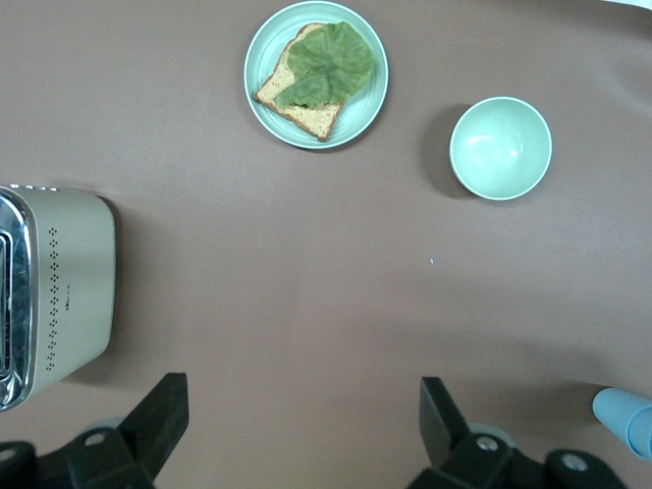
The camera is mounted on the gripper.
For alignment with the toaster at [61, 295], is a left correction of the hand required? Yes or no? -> Yes.
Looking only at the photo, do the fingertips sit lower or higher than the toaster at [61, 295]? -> The fingertips are lower in the photo.
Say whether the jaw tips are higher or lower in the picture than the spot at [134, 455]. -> The jaw tips are higher in the picture.
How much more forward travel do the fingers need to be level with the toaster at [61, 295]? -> The toaster at [61, 295]: 0.300 metres.
